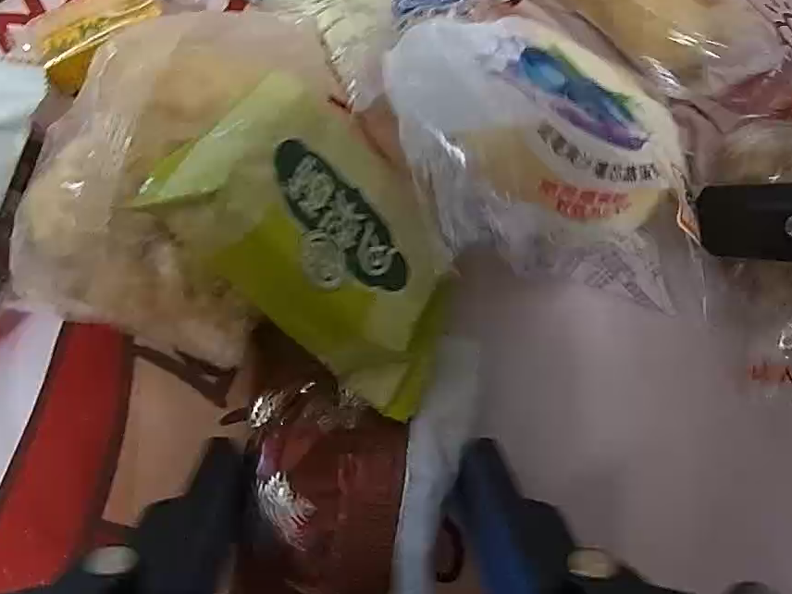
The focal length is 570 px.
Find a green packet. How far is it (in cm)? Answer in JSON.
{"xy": [282, 204], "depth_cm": 9.7}
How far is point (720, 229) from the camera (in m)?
0.12
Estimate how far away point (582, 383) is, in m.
0.13
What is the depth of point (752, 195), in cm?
10.4
